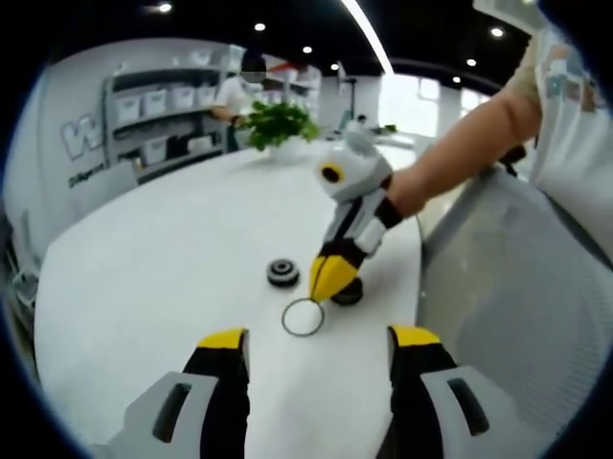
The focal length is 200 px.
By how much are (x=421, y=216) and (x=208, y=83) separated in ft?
9.572

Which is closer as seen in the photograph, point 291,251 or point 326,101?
point 291,251

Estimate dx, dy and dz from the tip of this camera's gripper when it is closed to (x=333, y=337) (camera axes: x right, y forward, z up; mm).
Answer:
(17, 80, -49)

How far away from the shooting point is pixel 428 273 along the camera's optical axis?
0.326m

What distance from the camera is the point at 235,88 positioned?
1241 millimetres

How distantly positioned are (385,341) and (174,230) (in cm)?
44.0

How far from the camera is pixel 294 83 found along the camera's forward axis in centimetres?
291.7

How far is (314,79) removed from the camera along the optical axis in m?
3.505

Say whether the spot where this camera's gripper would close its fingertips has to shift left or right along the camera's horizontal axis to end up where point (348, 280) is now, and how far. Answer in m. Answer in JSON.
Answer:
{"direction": "right", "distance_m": 0.029}

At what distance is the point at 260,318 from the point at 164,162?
2147 millimetres

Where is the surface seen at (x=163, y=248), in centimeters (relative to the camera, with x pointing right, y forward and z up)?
(-29.3, 31.8, -2.5)

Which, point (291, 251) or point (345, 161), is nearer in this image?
point (345, 161)

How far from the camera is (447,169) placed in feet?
0.731

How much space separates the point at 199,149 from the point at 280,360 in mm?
2526

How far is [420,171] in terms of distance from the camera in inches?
9.27

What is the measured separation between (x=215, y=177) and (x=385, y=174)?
69.9 centimetres

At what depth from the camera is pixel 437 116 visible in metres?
3.513

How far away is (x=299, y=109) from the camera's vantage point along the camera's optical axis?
767 mm

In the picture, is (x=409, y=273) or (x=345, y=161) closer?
(x=345, y=161)

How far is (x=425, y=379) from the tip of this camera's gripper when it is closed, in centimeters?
7.4

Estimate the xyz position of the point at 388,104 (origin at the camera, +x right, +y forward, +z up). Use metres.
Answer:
(1.761, 3.887, 3.098)

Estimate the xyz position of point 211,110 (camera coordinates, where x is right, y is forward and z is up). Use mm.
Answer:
(-1253, 1911, 1520)

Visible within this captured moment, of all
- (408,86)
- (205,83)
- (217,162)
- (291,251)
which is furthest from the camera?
(408,86)

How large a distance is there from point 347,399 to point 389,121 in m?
5.143

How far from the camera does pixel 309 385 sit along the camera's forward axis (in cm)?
14.8

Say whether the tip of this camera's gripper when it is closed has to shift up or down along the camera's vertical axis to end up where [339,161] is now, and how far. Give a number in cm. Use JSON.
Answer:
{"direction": "up", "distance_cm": 13.6}

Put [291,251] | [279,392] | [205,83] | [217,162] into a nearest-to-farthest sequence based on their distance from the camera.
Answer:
[279,392]
[291,251]
[217,162]
[205,83]
